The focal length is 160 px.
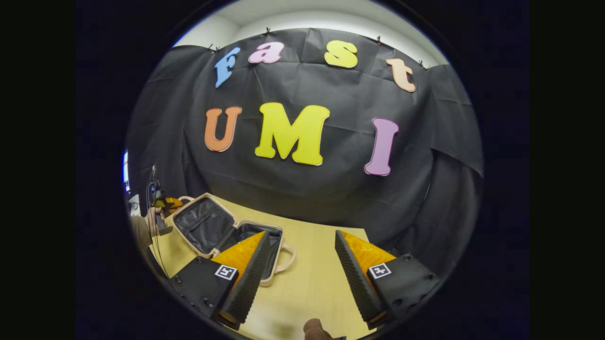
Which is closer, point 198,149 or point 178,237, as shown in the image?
point 178,237

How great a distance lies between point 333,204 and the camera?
808 mm

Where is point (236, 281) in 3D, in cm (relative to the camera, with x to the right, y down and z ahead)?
(-3.8, 6.5, 6.9)

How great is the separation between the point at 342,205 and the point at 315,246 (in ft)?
0.949

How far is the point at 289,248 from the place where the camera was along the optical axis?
0.587 m

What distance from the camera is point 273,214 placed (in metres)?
0.885

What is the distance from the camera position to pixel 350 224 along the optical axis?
32.89 inches

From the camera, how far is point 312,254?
0.608 m

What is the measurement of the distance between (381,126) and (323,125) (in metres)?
0.280

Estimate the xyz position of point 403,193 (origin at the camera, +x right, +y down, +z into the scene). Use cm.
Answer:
(57.6, 5.8, 72.9)

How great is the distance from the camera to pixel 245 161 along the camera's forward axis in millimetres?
804

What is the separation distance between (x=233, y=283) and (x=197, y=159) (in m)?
1.050

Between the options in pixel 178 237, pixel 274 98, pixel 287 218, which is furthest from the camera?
pixel 287 218

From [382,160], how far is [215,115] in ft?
3.191

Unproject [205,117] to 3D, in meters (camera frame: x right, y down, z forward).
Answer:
(-0.594, -0.480, 0.767)

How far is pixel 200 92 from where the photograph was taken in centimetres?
71.5

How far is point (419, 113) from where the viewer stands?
1.828ft

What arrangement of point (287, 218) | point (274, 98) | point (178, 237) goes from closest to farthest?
point (178, 237) → point (274, 98) → point (287, 218)

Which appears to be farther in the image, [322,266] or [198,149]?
[198,149]

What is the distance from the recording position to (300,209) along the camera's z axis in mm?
849

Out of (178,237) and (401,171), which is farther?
(401,171)

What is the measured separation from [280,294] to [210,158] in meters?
0.897

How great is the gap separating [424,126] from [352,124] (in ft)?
1.414
